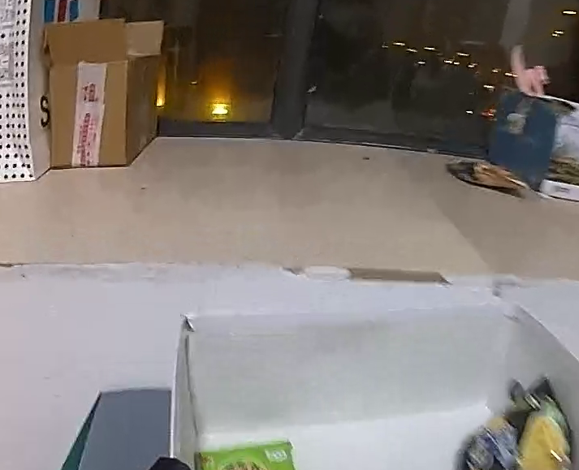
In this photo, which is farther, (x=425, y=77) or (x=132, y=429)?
(x=425, y=77)

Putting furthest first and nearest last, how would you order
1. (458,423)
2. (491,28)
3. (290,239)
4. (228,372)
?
(491,28) → (290,239) → (458,423) → (228,372)

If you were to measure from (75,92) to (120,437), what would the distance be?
19.10 inches

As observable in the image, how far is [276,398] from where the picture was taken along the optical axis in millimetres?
393

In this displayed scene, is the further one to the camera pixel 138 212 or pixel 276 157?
pixel 276 157

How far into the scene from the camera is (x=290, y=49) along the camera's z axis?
33.93 inches

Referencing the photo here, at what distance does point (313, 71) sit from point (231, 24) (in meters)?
0.179

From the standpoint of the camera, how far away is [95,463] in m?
0.363

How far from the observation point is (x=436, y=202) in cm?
62.4

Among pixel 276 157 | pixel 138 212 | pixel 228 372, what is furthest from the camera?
pixel 276 157

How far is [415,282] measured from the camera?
0.423 meters

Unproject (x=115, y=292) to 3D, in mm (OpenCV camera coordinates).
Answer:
(-153, 45, 417)

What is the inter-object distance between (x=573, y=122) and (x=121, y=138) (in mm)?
672

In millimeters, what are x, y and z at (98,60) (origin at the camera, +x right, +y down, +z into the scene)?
(-275, -247, 636)

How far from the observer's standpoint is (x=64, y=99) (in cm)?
65.7

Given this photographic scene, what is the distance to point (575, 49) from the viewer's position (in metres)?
0.878

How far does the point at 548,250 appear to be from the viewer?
0.507 meters

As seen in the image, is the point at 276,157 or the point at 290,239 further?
the point at 276,157

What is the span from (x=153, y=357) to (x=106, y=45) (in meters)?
0.433

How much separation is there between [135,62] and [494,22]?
2.162 feet

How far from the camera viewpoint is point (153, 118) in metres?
0.844

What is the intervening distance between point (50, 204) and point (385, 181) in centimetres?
44.7

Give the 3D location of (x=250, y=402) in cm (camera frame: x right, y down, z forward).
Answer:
(-3.5, 13.3, 39.0)
